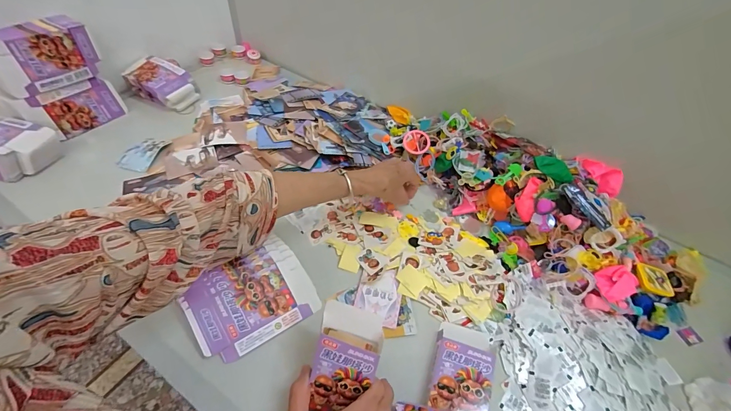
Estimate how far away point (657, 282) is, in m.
0.471
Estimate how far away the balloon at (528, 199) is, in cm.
51.4
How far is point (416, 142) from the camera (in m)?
0.613
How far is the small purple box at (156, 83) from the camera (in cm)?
70.3
